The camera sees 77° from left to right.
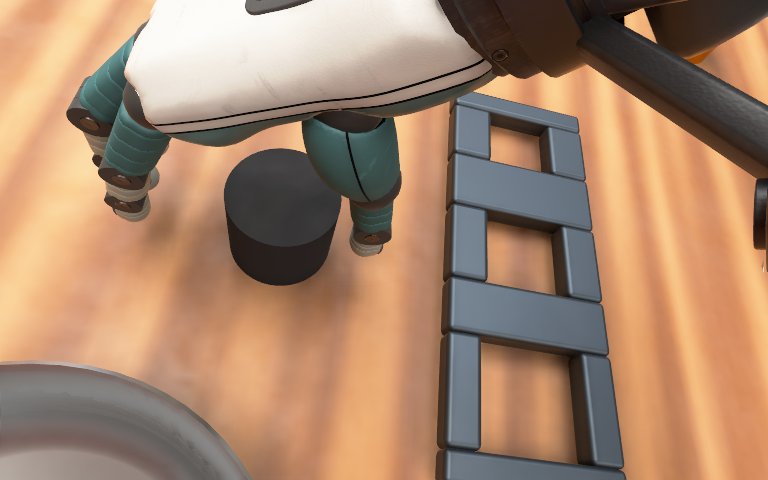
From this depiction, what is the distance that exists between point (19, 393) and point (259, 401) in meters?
0.089

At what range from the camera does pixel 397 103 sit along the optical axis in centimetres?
12.5

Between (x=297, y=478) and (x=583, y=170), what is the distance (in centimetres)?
24.4

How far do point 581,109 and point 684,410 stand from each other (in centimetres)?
21.4

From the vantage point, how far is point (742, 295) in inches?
12.20

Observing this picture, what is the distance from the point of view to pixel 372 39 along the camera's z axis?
11.2cm

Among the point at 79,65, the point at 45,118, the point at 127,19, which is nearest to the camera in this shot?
the point at 45,118

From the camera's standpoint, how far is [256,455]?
20.7cm

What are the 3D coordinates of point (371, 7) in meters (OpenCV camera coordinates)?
(-0.003, -0.054, 0.111)

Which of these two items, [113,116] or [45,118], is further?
[45,118]

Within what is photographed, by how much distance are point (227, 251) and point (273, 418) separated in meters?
0.086

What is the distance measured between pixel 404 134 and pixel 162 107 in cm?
19.4

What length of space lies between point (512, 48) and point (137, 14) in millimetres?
287

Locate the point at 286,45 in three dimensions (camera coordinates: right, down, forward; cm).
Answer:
(-2.4, -4.8, 11.9)

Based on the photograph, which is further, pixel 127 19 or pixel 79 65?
pixel 127 19

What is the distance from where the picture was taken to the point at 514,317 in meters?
0.248

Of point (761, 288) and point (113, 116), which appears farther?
point (761, 288)

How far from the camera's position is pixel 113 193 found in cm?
18.8

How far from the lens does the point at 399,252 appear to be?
0.268 m

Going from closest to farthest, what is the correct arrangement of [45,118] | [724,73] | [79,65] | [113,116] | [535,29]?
[535,29]
[113,116]
[45,118]
[79,65]
[724,73]

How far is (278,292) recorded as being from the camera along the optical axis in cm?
24.2

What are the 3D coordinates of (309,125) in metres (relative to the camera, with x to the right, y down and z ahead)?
(-0.021, -0.033, 0.137)

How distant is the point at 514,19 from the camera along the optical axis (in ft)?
0.331
